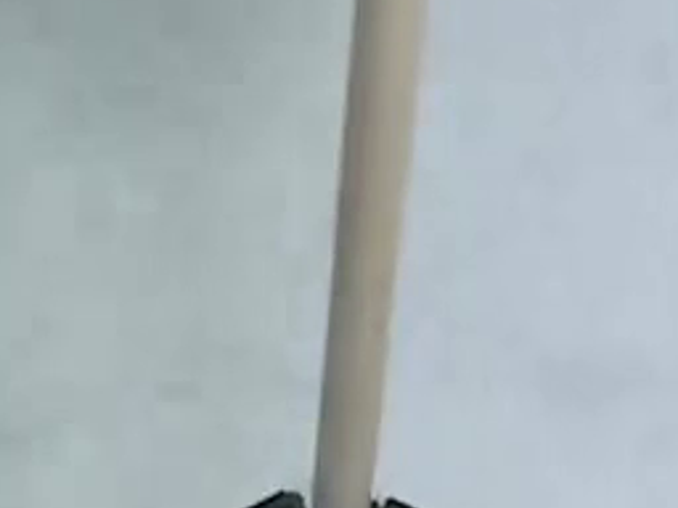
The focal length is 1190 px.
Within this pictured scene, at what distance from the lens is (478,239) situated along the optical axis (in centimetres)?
20.1

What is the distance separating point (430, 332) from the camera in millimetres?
203

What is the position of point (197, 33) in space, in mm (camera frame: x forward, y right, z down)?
(197, -22, -35)

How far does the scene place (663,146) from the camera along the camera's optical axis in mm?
199

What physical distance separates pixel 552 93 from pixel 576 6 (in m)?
0.014

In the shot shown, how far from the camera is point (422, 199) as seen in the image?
200 mm

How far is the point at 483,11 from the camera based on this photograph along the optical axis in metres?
0.196

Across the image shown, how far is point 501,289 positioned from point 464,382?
17 mm

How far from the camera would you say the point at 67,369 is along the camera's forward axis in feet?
0.664

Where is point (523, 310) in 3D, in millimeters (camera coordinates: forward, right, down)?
(202, 31, 10)

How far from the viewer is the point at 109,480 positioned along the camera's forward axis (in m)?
0.205

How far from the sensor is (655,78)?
19.8 cm

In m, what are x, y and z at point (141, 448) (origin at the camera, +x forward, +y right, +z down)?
(0.204, -0.034, 0.033)

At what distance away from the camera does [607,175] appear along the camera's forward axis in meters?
0.199
